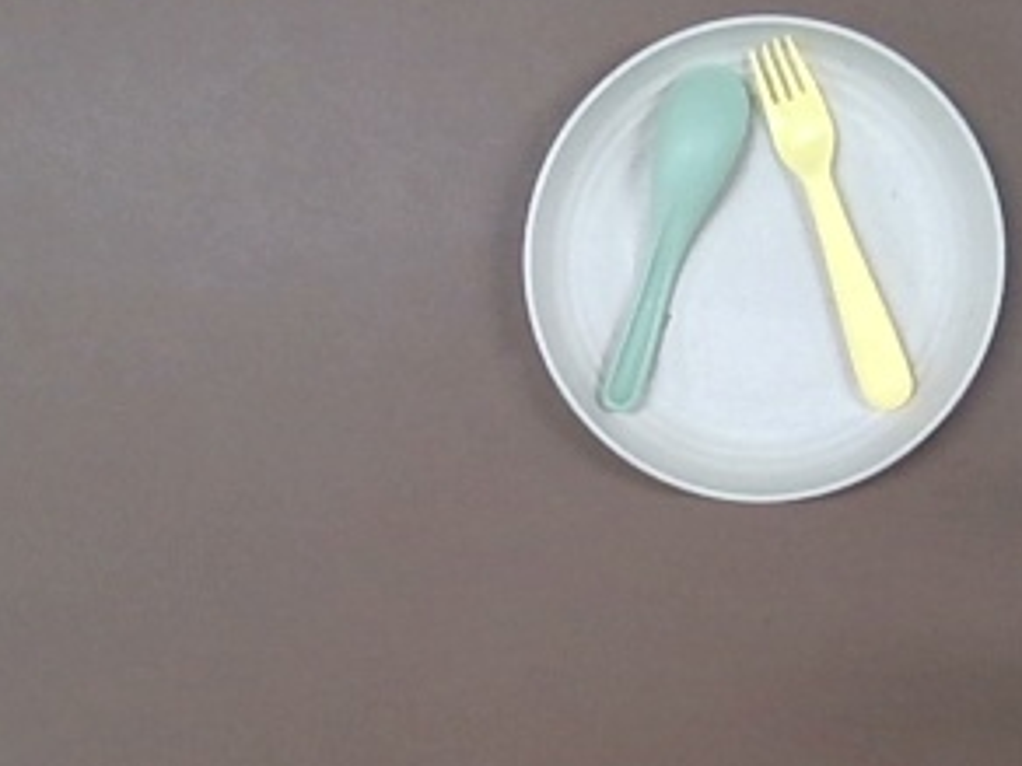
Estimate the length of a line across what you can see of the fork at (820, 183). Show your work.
Real size ≈ 16.3 cm
Opposite edges: (772, 39), (895, 408)
Apparent size = √((895 - 772)² + (408 - 39)²) = 389 px
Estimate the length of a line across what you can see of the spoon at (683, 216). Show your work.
Real size ≈ 14.1 cm
Opposite edges: (646, 396), (714, 67)
Apparent size = √((714 - 646)² + (396 - 67)²) = 336 px
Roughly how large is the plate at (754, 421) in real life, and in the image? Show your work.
Real size ≈ 20.3 cm
Opposite edges: (764, 19), (764, 501)
Apparent size = 501 - 19 = 482 px
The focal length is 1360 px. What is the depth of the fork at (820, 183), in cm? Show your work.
Depth = focal length × real size / apparent size = 1360 × 16.3 / 389 = 57.0 cm
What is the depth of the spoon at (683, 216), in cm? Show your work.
Depth = focal length × real size / apparent size = 1360 × 14.1 / 336 = 57.1 cm
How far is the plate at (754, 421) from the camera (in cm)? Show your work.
Depth = focal length × real size / apparent size = 1360 × 20.3 / 482 = 57.3 cm
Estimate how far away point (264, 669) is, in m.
0.62
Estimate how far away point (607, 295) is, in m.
0.59
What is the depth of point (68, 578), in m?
0.62
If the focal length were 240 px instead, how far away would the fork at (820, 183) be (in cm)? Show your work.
Depth = focal length × real size / apparent size = 240 × 16.3 / 389 = 10.1 cm
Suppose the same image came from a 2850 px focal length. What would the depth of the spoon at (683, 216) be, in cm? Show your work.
Depth = focal length × real size / apparent size = 2850 × 14.1 / 336 = 119.6 cm
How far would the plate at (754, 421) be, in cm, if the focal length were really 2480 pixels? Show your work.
Depth = focal length × real size / apparent size = 2480 × 20.3 / 482 = 104.4 cm
